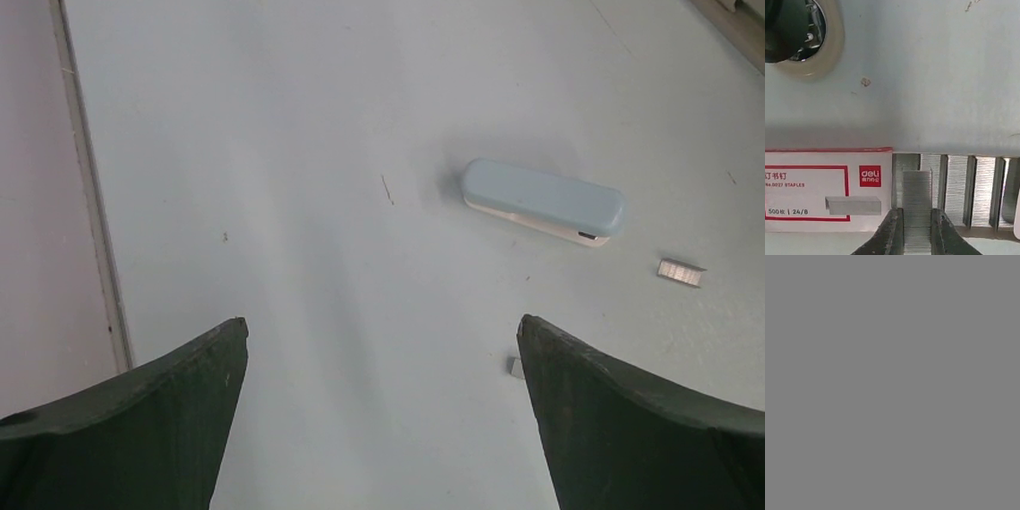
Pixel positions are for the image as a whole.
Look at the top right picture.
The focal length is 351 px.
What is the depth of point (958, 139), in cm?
16.3
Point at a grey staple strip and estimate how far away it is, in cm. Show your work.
Pixel: (917, 204)
Edge pixels: (916, 170), (916, 251)
Size in the image = 251 - 170 = 81 px
Real size: about 3.7 cm
Depth = focal length * real size / size in the image = 351 * 3.7 / 81 = 16.0 cm
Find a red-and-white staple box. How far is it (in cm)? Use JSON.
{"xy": [819, 190], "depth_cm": 15.9}
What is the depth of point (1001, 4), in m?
0.151
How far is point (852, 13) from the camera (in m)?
0.153
